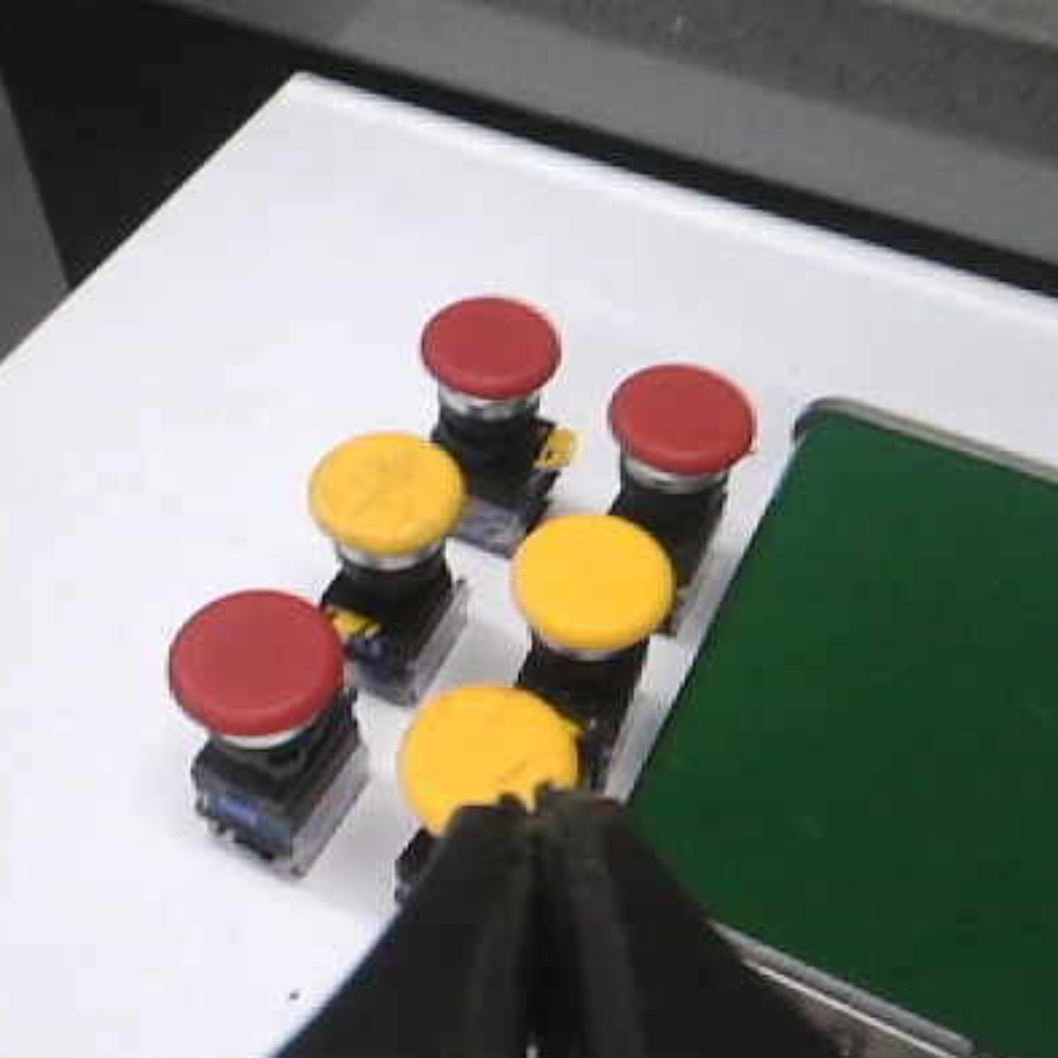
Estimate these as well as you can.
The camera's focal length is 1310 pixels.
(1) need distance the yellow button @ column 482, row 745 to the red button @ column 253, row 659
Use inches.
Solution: The distance is about 2.2 inches.
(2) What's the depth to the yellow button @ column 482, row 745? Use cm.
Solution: About 27.7 centimeters.
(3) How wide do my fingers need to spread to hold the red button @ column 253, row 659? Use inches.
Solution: 1.5 inches, roughly.
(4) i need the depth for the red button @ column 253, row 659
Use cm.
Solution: Close to 28.9 centimeters.
